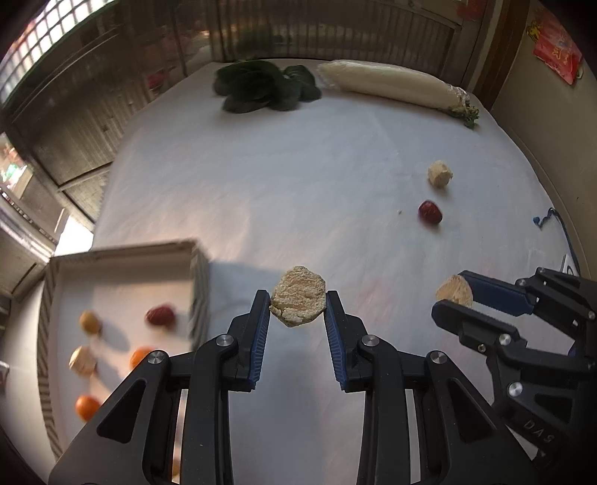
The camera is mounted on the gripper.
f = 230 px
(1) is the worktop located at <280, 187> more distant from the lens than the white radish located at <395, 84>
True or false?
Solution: false
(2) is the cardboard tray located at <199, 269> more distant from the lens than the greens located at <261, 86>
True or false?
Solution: false
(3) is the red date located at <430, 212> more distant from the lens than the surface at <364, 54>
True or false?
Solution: false
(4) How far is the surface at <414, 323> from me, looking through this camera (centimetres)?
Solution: I'd say 17.1 cm.
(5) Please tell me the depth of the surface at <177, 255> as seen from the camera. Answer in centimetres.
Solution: 17.8 cm from the camera.
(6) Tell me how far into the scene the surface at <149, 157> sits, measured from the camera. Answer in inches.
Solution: 10.5 in or so.
